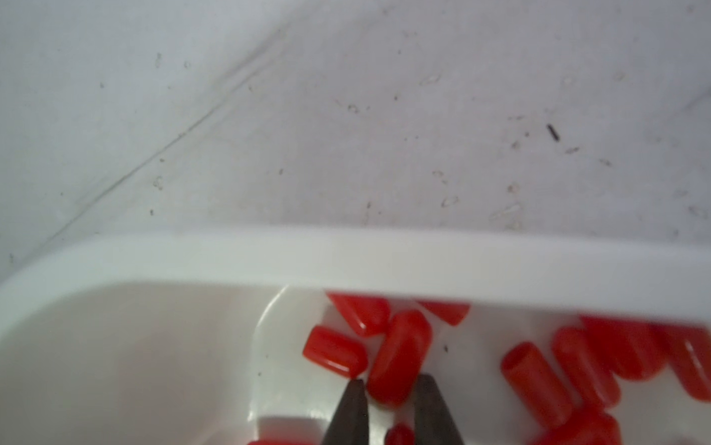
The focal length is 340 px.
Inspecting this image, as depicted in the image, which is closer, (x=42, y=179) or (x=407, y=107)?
(x=407, y=107)

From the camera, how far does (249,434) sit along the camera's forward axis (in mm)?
115

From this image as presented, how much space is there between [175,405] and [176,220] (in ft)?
0.176

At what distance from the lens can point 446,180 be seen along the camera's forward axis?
0.300 ft

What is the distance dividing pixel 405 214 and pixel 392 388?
1.72 inches

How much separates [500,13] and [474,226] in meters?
0.053

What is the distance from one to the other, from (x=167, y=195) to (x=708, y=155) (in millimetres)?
155

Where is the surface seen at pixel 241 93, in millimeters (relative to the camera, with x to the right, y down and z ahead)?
(-35, -38, 108)

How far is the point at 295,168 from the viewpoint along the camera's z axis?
0.106 metres

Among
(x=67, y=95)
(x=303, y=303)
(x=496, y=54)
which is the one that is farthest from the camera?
(x=67, y=95)

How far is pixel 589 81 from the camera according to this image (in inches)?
3.09

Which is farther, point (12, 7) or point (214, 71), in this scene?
point (12, 7)

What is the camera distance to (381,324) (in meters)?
0.094

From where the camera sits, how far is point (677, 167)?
0.074 metres

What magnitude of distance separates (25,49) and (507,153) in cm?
17.1

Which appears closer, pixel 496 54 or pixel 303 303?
pixel 496 54

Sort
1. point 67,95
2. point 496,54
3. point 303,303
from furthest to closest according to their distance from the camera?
point 67,95 → point 303,303 → point 496,54

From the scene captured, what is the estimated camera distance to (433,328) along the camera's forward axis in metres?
0.094

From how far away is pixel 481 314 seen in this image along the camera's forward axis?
0.090 meters

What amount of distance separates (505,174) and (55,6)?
0.529 ft

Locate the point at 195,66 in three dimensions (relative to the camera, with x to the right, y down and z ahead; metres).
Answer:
(-0.051, -0.047, 0.112)

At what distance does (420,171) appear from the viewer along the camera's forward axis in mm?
93

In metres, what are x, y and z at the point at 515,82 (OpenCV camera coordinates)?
(0.042, -0.034, 0.084)
